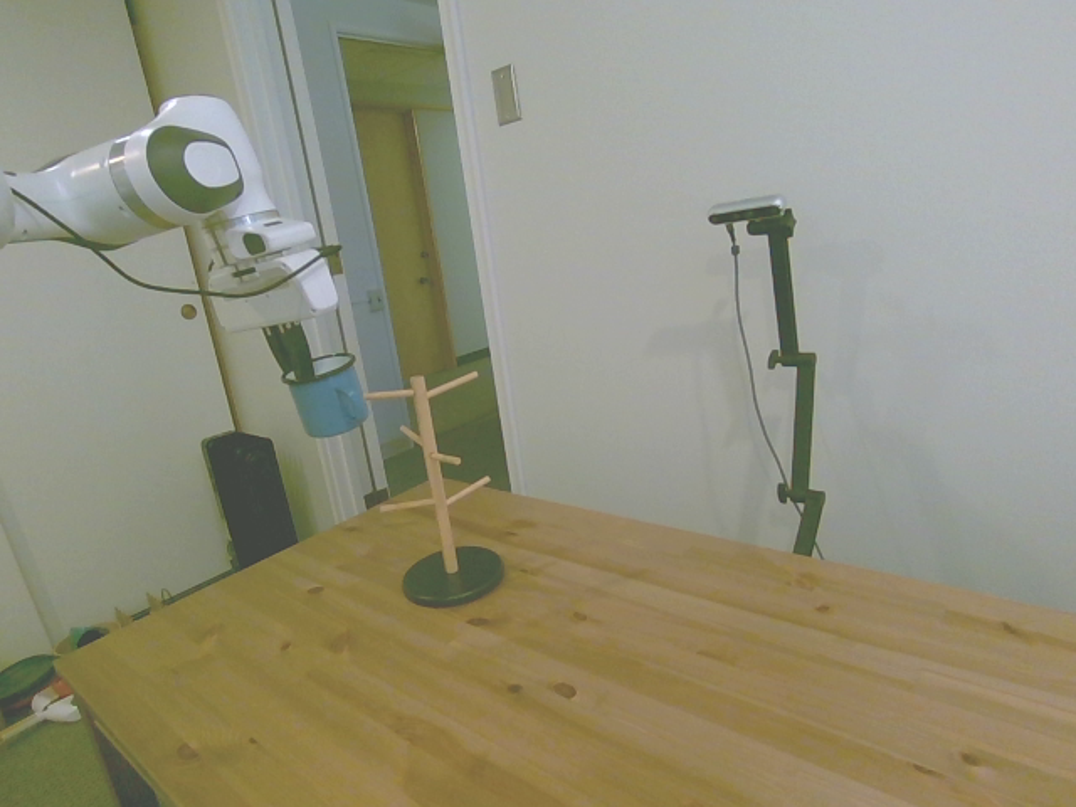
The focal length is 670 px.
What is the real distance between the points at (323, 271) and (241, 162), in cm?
14.5
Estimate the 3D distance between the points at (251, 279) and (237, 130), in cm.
16.4
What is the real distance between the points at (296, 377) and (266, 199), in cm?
21.1
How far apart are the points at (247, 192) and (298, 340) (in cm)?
17.5
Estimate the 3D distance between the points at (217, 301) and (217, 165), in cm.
20.9
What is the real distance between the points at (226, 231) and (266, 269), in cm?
5.7
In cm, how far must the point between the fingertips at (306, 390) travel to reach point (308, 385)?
1.2
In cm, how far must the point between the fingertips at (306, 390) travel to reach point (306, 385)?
1.3
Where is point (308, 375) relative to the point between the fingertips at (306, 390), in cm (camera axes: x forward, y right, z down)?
-1.1, 0.6, -1.9
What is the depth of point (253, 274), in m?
0.776
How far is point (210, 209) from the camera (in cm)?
68.1
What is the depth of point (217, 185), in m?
0.675
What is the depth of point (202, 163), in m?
0.662
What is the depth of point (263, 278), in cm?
77.2
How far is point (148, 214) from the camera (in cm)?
66.0
